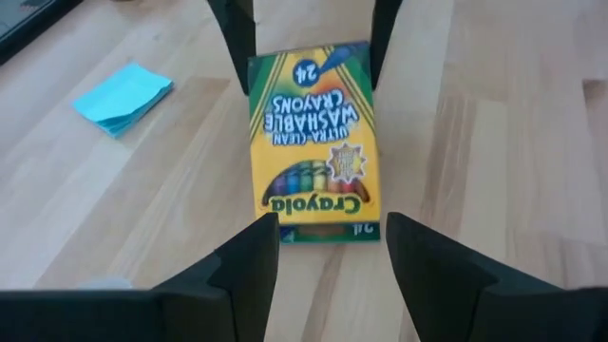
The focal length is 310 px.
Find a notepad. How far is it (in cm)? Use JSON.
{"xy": [115, 104], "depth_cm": 29.2}
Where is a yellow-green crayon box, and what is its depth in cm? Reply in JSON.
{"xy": [315, 171], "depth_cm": 16.7}
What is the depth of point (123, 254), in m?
0.207
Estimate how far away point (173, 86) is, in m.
0.306
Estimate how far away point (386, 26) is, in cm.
16.3
